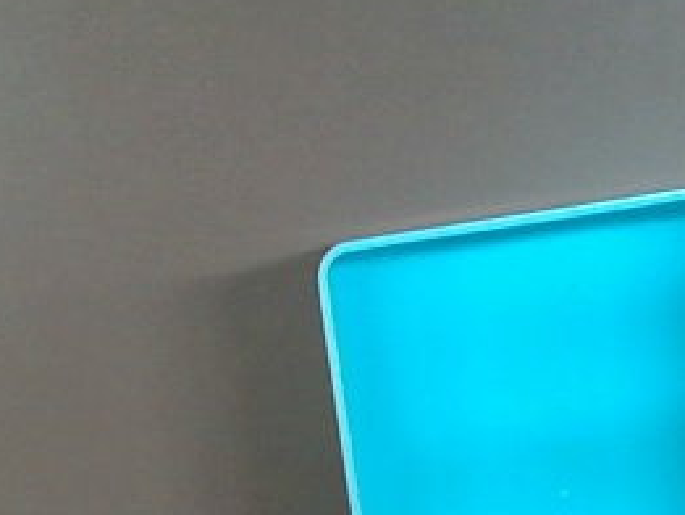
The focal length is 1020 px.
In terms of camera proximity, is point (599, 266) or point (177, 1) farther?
point (599, 266)

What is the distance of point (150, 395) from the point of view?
0.536 m

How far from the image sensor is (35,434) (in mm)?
532

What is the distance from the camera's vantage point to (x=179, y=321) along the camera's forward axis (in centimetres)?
53.4

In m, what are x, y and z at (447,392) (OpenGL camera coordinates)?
(0.055, -0.073, -0.551)

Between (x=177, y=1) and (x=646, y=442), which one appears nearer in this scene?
(x=177, y=1)

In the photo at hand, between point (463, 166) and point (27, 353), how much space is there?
250 millimetres

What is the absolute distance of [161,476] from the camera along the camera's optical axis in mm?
541

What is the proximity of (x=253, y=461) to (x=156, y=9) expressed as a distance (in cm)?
24.2

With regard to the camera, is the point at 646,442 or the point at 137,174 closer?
the point at 137,174

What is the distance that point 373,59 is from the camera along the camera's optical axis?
0.530 m

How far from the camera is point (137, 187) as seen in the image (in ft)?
1.722

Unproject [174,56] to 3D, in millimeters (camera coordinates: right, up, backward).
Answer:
(-86, 102, -520)

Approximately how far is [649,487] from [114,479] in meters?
0.293

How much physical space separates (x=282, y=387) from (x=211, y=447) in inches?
2.00

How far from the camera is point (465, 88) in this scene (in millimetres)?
536

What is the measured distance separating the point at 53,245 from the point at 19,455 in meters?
0.117

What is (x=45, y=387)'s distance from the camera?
53.0 centimetres

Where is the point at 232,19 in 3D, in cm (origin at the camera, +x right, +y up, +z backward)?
(-5.7, 12.0, -52.1)

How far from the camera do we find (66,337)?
1.735ft

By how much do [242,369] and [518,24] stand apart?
0.744 ft
